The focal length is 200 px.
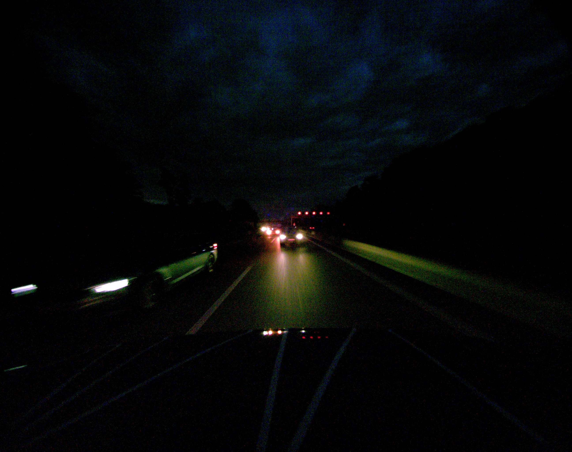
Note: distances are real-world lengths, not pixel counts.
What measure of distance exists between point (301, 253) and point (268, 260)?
2810mm

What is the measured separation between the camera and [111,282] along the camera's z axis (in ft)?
11.2

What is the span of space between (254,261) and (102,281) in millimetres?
6567

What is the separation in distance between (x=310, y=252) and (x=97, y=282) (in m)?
10.3

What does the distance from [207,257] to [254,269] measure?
1989mm

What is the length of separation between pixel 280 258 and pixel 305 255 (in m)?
1.54

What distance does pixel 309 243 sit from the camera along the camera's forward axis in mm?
18607

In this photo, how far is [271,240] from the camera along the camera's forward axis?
22606 millimetres

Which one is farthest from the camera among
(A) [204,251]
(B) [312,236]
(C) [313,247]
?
(B) [312,236]

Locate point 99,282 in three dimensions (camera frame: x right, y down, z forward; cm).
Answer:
(-317, 92, 340)

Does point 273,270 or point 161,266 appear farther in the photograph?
point 273,270

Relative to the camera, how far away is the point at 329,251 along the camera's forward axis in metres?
12.4

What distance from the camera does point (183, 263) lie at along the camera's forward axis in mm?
5009

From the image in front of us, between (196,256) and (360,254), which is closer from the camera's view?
(196,256)

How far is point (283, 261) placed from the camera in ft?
30.7

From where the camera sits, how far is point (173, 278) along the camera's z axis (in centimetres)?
451

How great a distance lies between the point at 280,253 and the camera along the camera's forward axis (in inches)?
481

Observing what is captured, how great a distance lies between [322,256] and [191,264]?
22.9 ft

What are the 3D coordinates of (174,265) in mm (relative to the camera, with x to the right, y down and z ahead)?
(-2629, 871, 4701)

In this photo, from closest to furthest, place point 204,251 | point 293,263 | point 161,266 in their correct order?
point 161,266 < point 204,251 < point 293,263

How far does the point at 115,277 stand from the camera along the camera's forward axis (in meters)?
3.60

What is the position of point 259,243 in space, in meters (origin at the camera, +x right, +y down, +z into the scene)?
(-2.76, 1.49, 19.79)
